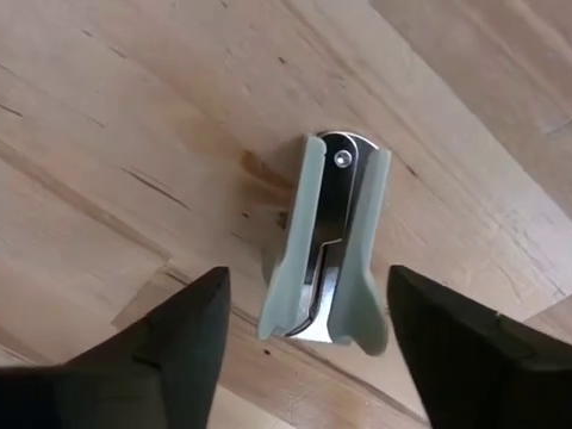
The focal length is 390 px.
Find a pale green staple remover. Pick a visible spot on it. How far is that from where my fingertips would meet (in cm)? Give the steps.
Where the fingertips would meet: pixel (315, 281), depth ≈ 10.9 cm
Pale green staple remover: pixel (321, 240), depth ≈ 9.4 cm
Ahead = object depth - fingertip depth = 9.4 - 10.9 = -1.5 cm
Right of the fingertips ≈ 0.0 cm
Down from the fingertips ≈ -1.2 cm
Distance = √(ahead² + right² + down²) = √((-1.5)² + 0.0² + (-1.2)²) = 1.9 cm
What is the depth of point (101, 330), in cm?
14.7
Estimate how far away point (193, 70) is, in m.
0.095
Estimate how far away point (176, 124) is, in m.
0.103
